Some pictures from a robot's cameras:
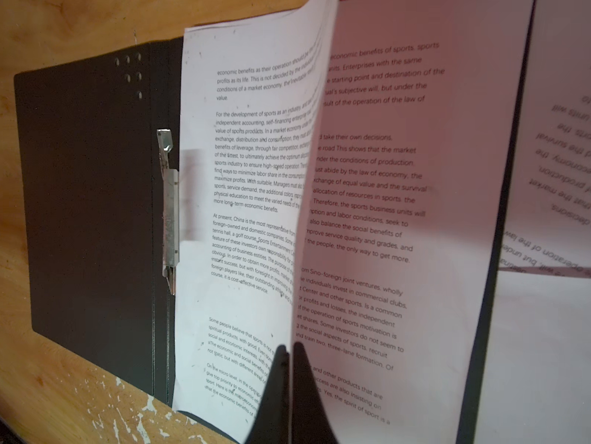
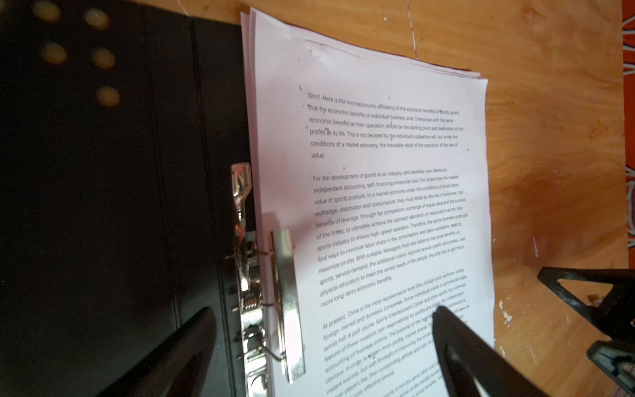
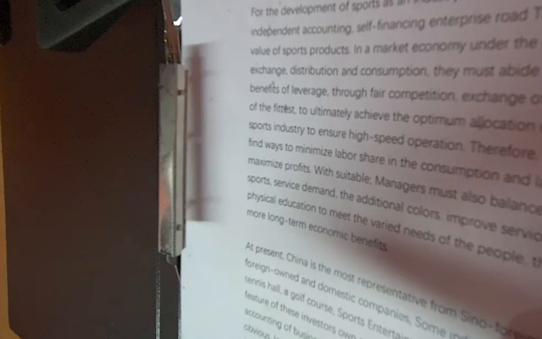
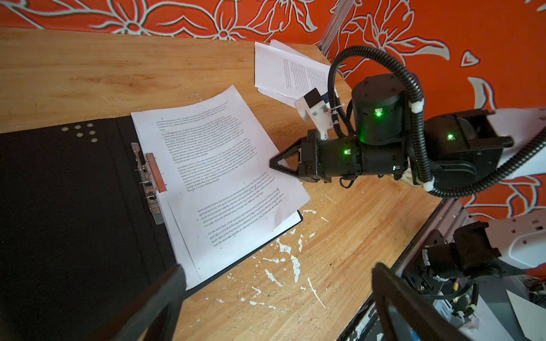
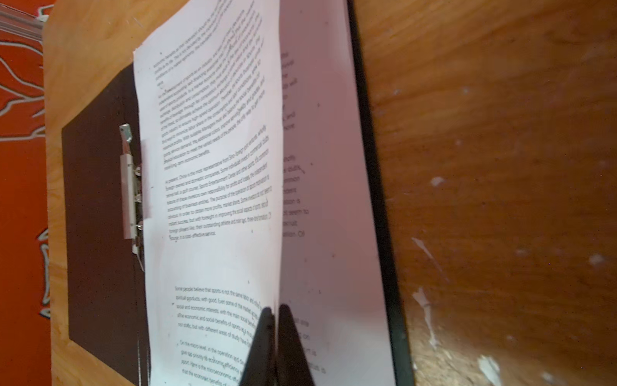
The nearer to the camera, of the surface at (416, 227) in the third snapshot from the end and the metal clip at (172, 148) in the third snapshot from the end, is the surface at (416, 227) in the third snapshot from the end.
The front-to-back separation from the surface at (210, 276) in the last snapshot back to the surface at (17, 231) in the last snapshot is 10 inches.
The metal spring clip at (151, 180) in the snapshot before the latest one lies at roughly 12 inches from the camera.
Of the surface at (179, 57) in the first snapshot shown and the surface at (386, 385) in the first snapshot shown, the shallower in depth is the surface at (386, 385) in the first snapshot shown.
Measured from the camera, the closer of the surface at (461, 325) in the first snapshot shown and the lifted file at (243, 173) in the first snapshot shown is the surface at (461, 325) in the first snapshot shown.
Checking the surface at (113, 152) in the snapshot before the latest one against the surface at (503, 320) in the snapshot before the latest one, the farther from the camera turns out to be the surface at (503, 320) in the snapshot before the latest one.
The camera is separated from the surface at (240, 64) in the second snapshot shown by 5 inches.
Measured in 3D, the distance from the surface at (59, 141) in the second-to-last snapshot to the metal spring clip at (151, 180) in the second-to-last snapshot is 6 inches.
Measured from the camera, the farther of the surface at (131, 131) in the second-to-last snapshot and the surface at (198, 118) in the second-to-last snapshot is the surface at (198, 118) in the second-to-last snapshot.
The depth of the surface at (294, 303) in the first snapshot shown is 7 inches.
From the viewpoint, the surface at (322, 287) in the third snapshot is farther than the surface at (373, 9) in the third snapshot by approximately 1 inch.
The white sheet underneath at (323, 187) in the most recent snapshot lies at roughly 5 inches from the camera.
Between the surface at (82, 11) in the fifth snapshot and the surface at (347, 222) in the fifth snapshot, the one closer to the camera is the surface at (347, 222) in the fifth snapshot.
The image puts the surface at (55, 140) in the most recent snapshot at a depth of 16 inches.
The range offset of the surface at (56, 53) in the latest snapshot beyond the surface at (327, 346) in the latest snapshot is 10 inches.
